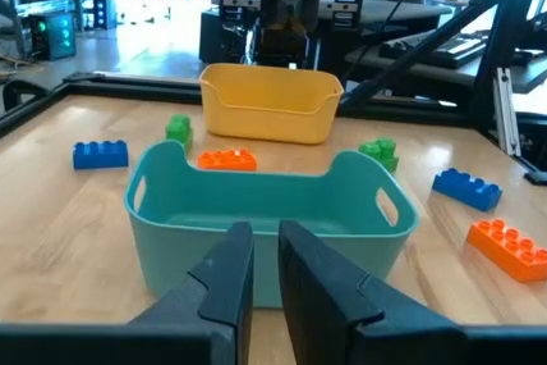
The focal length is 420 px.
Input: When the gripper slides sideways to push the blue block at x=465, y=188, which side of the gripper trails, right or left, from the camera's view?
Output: left
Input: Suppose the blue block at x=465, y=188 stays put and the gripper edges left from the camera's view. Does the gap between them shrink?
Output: no
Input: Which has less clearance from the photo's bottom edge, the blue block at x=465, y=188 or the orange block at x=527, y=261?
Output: the orange block
